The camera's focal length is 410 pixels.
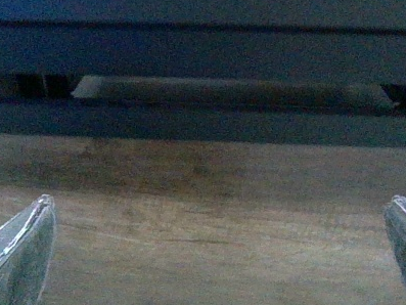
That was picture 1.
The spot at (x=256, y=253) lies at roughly 38.7 centimetres from the camera.
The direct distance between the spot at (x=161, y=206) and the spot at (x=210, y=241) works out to 5.5 centimetres.
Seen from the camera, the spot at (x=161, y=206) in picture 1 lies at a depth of 37.1 centimetres.
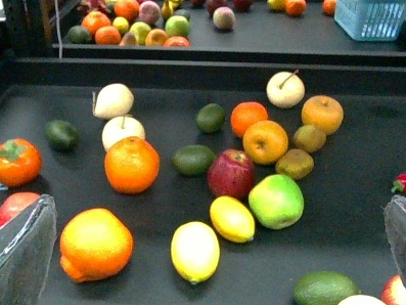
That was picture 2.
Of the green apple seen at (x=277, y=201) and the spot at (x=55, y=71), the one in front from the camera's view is the green apple seen at (x=277, y=201).
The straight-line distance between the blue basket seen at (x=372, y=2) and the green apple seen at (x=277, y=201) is 103.3 centimetres.
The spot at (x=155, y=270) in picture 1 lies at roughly 39.7 centimetres from the camera.
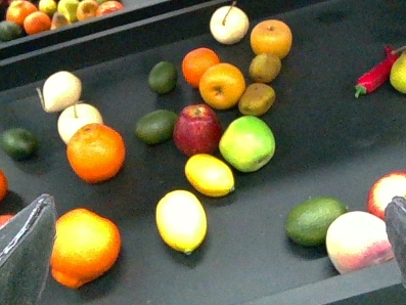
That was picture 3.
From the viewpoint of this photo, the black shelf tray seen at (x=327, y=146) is 65.9 centimetres away.
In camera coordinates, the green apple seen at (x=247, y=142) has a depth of 61.1 centimetres.
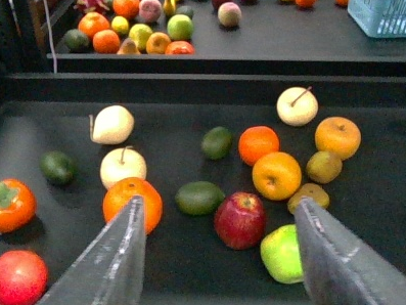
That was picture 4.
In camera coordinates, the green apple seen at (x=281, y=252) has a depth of 58.4 centimetres.
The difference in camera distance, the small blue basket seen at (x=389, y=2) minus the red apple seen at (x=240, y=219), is 64.2 centimetres.
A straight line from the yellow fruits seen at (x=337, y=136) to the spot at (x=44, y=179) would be 57.5 centimetres long.
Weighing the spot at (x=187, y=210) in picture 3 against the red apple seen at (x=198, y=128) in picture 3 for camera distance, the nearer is the spot at (x=187, y=210) in picture 3.
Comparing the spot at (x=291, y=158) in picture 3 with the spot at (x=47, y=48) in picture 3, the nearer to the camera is the spot at (x=291, y=158) in picture 3.
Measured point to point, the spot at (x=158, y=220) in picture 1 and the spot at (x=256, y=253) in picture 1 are 9.7 centimetres apart.
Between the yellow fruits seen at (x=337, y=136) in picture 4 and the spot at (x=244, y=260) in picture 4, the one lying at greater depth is the yellow fruits seen at (x=337, y=136) in picture 4.
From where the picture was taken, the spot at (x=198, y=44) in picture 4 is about 130.4 centimetres away.
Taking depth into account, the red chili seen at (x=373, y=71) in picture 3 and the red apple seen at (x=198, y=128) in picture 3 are 33.8 centimetres apart.
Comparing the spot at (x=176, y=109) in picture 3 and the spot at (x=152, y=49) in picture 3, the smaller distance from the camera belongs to the spot at (x=176, y=109) in picture 3.
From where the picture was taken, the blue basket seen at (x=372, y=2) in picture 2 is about 135.6 centimetres away.
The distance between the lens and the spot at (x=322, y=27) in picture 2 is 155.3 centimetres.
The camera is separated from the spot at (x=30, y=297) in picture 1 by 8.9 centimetres.
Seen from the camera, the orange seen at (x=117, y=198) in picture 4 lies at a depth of 63.4 centimetres.
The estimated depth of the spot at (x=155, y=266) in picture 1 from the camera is 39.5 centimetres.
